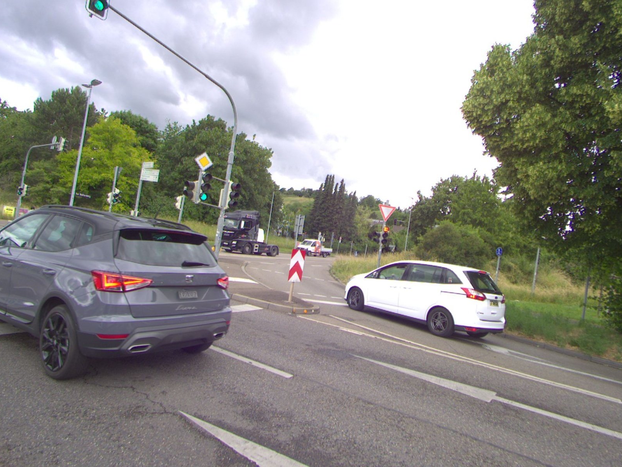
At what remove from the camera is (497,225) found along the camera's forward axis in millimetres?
32794

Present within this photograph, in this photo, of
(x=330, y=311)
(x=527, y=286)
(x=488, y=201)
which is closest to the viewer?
(x=330, y=311)

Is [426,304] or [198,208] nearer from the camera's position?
[426,304]

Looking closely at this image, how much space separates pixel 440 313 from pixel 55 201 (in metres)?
48.3

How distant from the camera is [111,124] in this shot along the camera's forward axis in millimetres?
49437

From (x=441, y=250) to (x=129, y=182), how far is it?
1520 inches

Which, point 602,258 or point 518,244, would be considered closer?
point 602,258

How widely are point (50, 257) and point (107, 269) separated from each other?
3.17ft

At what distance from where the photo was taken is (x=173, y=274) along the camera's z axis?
3.41 metres

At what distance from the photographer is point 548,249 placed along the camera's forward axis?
1213cm

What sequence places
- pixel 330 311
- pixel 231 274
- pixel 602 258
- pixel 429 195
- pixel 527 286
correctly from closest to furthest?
pixel 231 274 < pixel 330 311 < pixel 602 258 < pixel 527 286 < pixel 429 195

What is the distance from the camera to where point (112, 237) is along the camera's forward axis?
3831 millimetres

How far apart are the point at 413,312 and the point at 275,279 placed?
8.08m

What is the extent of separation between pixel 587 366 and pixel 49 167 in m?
52.3

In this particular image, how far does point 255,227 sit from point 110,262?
102ft

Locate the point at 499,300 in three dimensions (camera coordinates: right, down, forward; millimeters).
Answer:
(4278, 1465, 8553)

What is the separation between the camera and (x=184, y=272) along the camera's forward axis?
11.6ft

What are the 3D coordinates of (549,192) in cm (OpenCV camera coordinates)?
(607, -100, 965)

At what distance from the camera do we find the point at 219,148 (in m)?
56.5

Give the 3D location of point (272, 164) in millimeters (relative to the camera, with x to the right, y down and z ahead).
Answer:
(-6488, -11133, 65229)

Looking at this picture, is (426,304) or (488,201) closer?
(426,304)

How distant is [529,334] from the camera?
1029cm

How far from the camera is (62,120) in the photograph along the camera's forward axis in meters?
48.1
